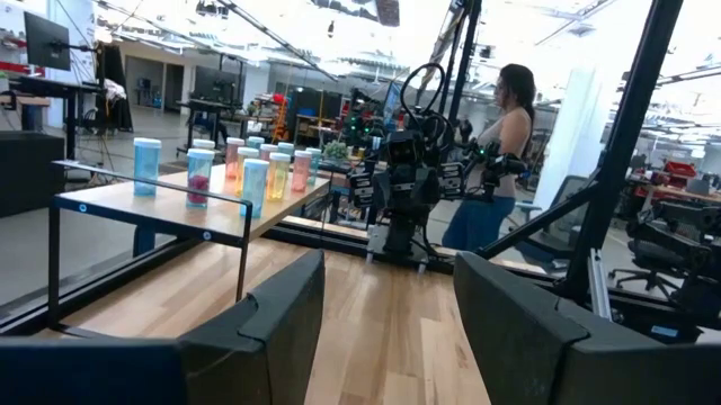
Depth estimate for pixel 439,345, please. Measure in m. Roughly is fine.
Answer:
About 0.5 m.
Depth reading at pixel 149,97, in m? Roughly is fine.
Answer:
About 4.4 m.
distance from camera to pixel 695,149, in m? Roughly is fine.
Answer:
About 4.0 m.
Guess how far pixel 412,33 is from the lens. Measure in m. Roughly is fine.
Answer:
About 4.0 m.
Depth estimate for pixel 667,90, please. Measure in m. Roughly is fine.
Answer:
About 4.0 m.
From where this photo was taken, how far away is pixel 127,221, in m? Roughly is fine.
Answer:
About 0.3 m.
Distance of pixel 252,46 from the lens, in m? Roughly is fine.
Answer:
About 4.1 m.
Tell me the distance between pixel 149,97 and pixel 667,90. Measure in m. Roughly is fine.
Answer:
About 6.0 m.
